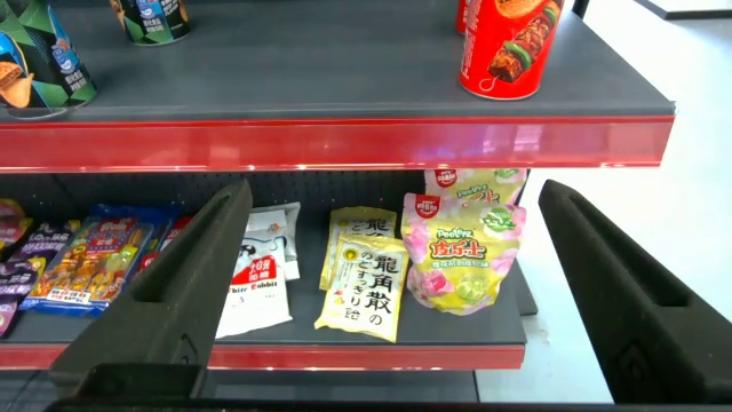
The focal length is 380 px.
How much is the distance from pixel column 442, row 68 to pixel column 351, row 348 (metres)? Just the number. 0.46
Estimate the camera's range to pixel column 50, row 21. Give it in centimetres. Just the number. 28
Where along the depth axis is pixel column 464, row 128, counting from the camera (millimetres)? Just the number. 290
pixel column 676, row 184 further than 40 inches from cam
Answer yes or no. Yes
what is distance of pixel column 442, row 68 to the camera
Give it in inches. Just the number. 13
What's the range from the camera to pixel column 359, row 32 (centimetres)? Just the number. 42
